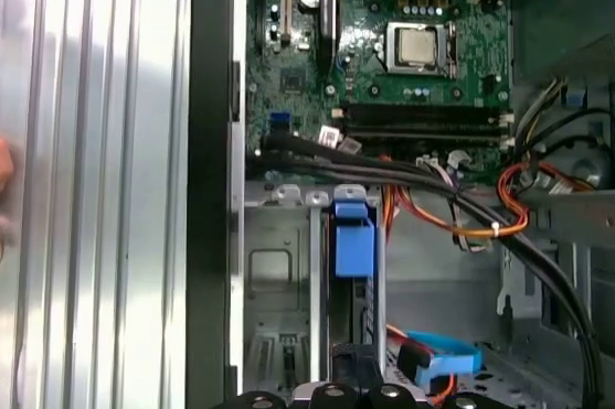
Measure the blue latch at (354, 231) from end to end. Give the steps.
Physical size ≈ 4.0 cm
Opposite edges: (354, 201), (354, 277)
Apparent size = 277 - 201 = 76 px
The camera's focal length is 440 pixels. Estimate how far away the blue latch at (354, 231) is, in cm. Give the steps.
Distance = focal length * physical size / apparent size = 440 * 4.0 / 76 = 23.2 cm
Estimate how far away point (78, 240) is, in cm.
36.9
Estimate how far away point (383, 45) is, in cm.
38.3
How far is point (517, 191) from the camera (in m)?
0.376
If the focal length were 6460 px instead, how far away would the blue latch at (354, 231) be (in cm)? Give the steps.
Distance = focal length * physical size / apparent size = 6460 * 4.0 / 76 = 340.0 cm
